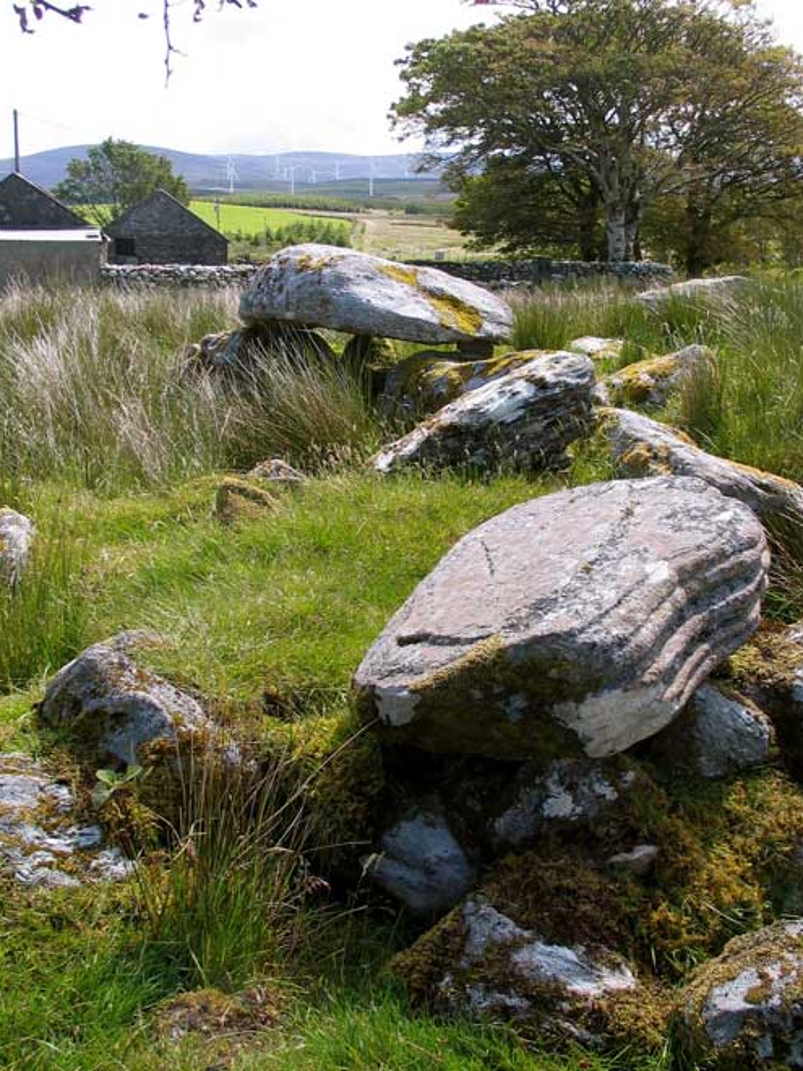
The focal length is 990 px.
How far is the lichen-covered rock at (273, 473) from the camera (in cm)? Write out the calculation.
Edge pixels: (249, 471), (307, 479)
Actual size ≈ 37.0 cm
Apparent size = √((307 − 249)² + (479 − 471)²) = 59 px
Distance = focal length × actual size ÷ apparent size = 990 × 37.0 ÷ 59 = 620.8 cm
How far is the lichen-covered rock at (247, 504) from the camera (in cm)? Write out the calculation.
Edge pixels: (214, 501), (274, 501)
Actual size ≈ 33.7 cm
Apparent size = 274 − 214 = 60 px
Distance = focal length × actual size ÷ apparent size = 990 × 33.7 ÷ 60 = 556.0 cm
